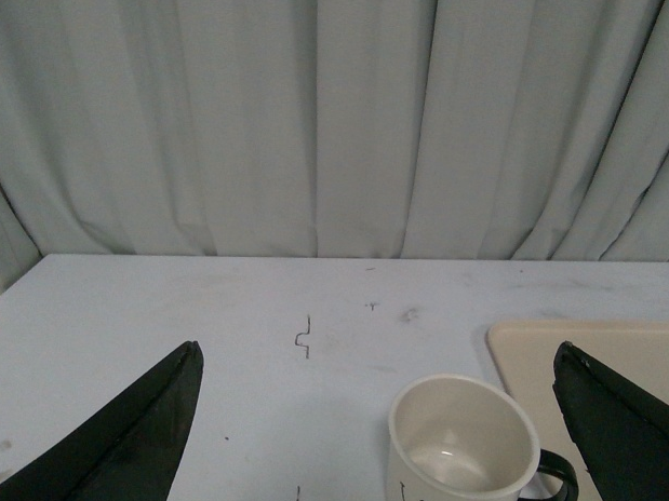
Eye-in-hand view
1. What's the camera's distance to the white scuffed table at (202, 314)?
19.8 inches
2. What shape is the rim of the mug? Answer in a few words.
Round, like a circle
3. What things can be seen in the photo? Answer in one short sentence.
There is a white mug with a dark handle, a beige tray or board, a white table, grey curtains and two dark gripper fingers.
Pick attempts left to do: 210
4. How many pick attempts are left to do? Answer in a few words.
210 pick attempts
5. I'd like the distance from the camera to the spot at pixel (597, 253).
23.7 inches
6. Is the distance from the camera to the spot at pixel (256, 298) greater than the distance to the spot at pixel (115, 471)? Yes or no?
Yes
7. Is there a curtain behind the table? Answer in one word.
Yes
